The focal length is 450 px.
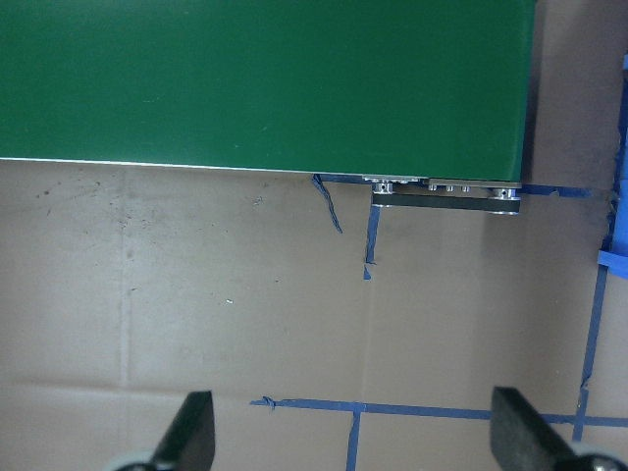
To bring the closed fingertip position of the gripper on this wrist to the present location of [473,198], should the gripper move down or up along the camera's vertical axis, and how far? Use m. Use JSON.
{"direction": "up", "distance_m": 0.089}

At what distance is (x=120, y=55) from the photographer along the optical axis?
0.373 metres

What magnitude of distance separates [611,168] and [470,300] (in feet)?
0.629

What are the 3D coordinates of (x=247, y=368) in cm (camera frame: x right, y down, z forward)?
(-7.6, 14.3, 47.7)

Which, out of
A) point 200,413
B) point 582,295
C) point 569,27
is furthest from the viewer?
point 582,295

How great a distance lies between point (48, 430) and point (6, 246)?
7.96 inches

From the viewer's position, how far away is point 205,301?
46.8cm

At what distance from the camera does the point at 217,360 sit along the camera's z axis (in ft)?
1.561

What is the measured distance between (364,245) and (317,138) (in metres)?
0.132

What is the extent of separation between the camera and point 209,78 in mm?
375

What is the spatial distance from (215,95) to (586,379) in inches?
18.33

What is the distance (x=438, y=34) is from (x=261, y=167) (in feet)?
0.593

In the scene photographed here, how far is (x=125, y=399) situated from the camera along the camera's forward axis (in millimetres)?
481

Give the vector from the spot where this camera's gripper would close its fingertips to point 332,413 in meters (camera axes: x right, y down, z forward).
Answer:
(0.002, 0.132, 0.322)

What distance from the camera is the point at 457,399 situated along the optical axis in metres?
0.479

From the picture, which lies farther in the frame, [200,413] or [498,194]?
[498,194]

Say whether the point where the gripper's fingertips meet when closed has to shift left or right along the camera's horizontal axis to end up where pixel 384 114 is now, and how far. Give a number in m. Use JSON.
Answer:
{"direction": "right", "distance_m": 0.043}

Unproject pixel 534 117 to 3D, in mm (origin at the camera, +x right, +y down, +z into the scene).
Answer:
(211, -113, 445)

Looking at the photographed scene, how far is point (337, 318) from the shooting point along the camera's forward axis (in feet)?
1.541

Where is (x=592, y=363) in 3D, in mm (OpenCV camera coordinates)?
(285, 138, 474)

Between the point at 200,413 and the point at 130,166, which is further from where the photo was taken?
the point at 130,166

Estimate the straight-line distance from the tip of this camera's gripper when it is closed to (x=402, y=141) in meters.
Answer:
0.264

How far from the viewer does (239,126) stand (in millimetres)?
378

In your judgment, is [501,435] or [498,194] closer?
[501,435]

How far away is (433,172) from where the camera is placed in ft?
1.248

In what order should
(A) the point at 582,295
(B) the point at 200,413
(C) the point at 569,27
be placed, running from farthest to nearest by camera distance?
(A) the point at 582,295 → (C) the point at 569,27 → (B) the point at 200,413

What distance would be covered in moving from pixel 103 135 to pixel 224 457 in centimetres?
35.1
